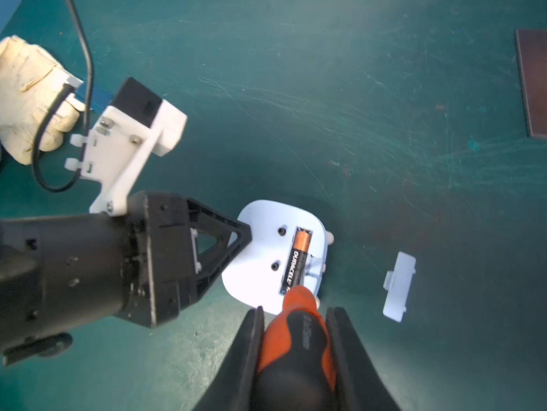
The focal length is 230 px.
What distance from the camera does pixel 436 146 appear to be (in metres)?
0.25

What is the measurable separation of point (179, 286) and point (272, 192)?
15.1cm

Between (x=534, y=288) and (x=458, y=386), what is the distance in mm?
109

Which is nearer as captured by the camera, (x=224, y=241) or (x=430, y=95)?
(x=224, y=241)

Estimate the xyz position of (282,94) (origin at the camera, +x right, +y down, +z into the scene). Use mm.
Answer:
(13, -136, 294)

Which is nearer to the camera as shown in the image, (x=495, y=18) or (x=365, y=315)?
(x=365, y=315)

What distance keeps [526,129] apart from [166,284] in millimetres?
373

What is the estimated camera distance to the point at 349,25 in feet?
1.00

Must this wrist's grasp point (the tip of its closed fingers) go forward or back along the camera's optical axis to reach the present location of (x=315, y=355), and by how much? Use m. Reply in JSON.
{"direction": "back", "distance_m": 0.030}

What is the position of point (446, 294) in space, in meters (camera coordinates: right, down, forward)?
(0.162, 0.077, 0.210)

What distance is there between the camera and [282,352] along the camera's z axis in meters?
0.07

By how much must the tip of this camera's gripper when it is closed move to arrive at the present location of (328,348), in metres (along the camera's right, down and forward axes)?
(0.006, -0.006, -0.025)

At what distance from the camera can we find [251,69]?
311 mm

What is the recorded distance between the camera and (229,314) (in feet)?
0.77

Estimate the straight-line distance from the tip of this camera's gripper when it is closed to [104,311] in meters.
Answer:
0.10

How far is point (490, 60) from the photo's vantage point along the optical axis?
0.861ft

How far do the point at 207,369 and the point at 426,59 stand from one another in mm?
412

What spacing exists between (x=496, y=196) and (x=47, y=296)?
350 millimetres

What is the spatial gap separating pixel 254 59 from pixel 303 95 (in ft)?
0.30

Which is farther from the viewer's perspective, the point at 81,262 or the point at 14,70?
the point at 14,70

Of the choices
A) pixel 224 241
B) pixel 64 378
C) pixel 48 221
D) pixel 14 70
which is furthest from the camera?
pixel 14 70

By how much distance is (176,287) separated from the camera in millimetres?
129

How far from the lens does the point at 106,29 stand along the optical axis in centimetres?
37.6

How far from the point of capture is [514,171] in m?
0.23

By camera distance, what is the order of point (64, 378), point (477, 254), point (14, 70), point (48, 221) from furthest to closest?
point (14, 70) → point (64, 378) → point (477, 254) → point (48, 221)

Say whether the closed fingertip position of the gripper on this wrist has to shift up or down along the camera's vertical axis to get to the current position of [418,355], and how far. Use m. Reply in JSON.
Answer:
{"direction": "down", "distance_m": 0.077}

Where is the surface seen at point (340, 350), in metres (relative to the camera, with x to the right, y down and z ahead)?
(0.019, 0.037, 0.065)
